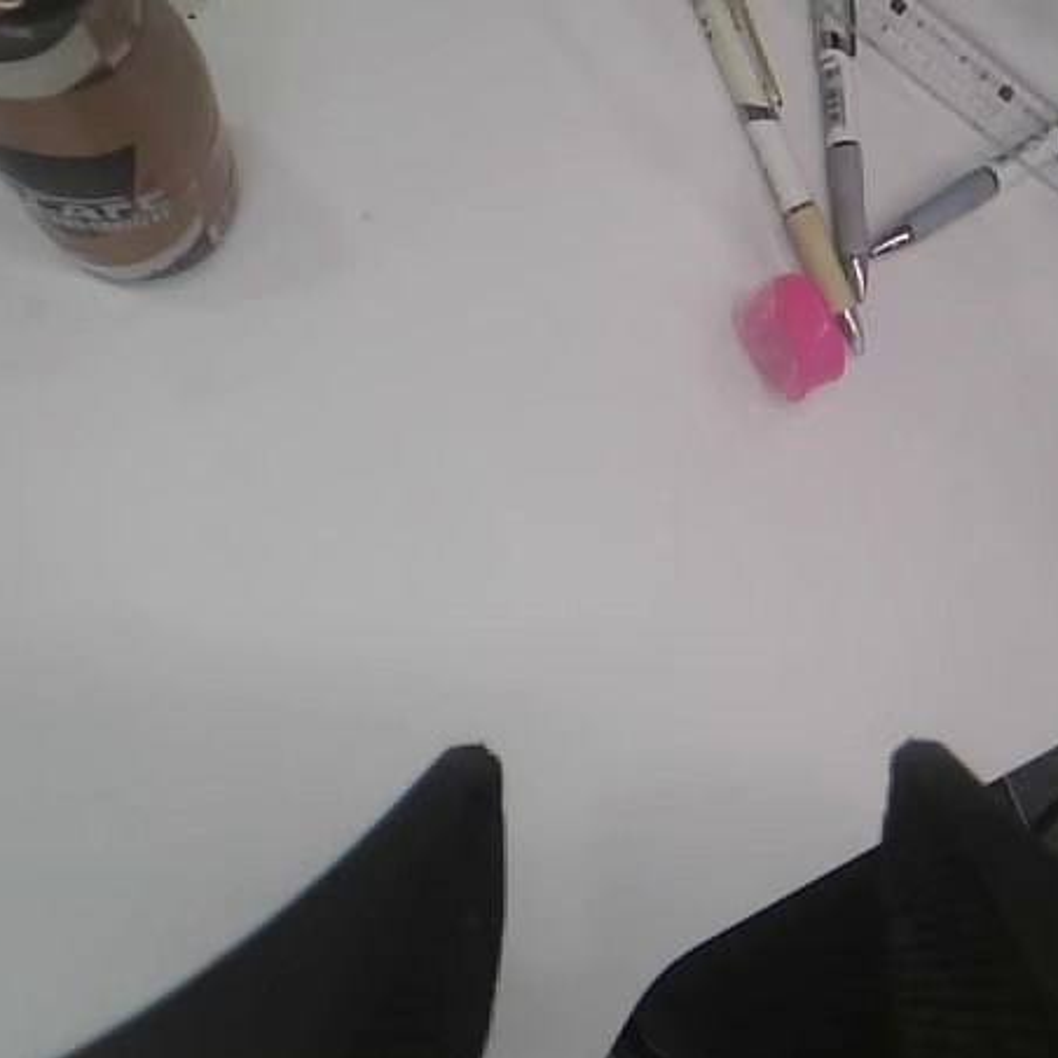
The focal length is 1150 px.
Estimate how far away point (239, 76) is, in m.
0.362
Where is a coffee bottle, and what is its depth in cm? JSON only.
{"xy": [83, 94], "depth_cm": 25.0}
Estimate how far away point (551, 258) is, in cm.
38.1
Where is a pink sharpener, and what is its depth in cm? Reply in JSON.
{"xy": [785, 326], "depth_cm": 36.4}
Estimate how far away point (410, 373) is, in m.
0.366
